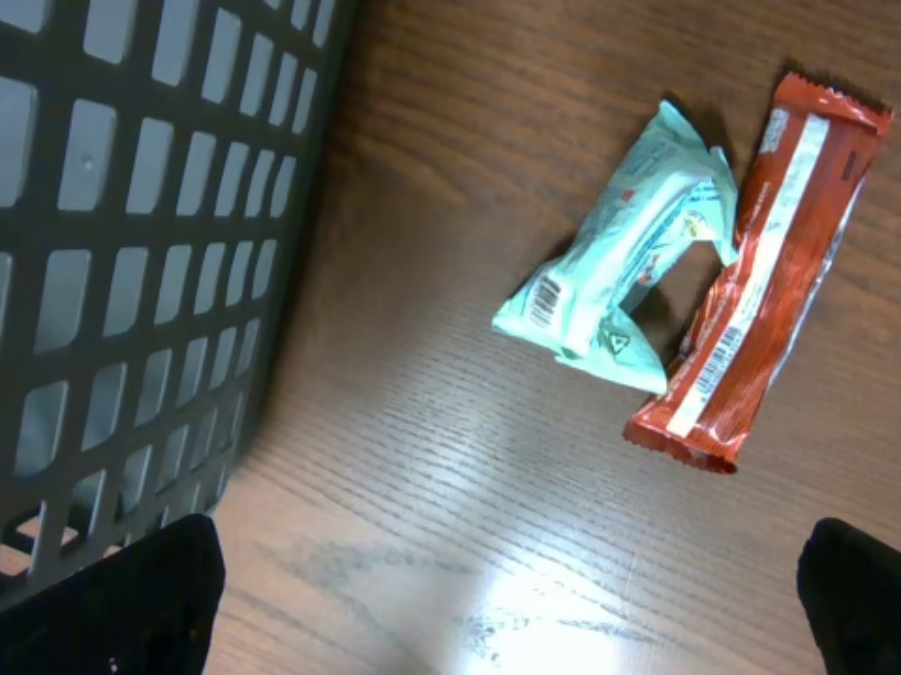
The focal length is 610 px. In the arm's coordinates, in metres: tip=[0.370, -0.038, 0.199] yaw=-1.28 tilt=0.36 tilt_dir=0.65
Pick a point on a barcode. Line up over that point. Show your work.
Barcode: at (545, 293)
Where the gripper would land: (560, 357)
Gap right in the picture ~ -0.005 m
Gap up in the picture ~ 0.033 m
Picture right, in the arm's axes = (cos(yaw), sin(yaw)) = (cos(-1.28), sin(-1.28)) = (0.287, -0.958)
Picture up, in the arm's axes = (-sin(yaw), cos(yaw)) = (0.958, 0.287)
Move = gap right * picture right + gap up * picture up = -0.005 * (0.287, -0.958) + 0.033 * (0.958, 0.287) = (0.030, 0.014) m
New position = tip + move = (0.370, -0.038) + (0.030, 0.014) = (0.400, -0.024) m
Length of the move = sqrt(0.030**2 + 0.014**2) = 0.033 m
Lined up before moving (within 0.02 m)? 0.033 >= 0.02, so no
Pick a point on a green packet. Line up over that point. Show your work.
Green packet: at (665, 203)
Where the gripper would land: (560, 357)
Gap right in the picture ~ 0.042 m
Gap up in the picture ~ 0.069 m
Picture right, in the arm's axes = (cos(yaw), sin(yaw)) = (cos(-1.28), sin(-1.28)) = (0.287, -0.958)
Picture up, in the arm's axes = (-sin(yaw), cos(yaw)) = (0.958, 0.287)
Move = gap right * picture right + gap up * picture up = 0.042 * (0.287, -0.958) + 0.069 * (0.958, 0.287) = (0.078, -0.020) m
New position = tip + move = (0.370, -0.038) + (0.078, -0.020) = (0.448, -0.058) m
Length of the move = sqrt(0.078**2 + (-0.020)**2) = 0.081 m
Lined up before moving (within 0.02 m)? 0.081 >= 0.02, so no
